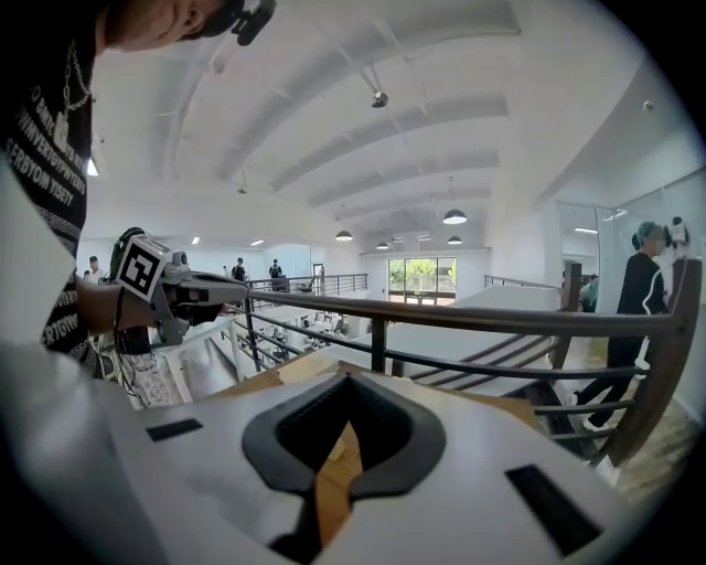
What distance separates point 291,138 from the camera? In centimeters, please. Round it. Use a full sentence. Point 291,138 appears at a camera distance of 245cm.
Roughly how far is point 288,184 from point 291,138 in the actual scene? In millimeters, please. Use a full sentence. The 3D distance between point 288,184 and point 291,138 comes to 1465mm.
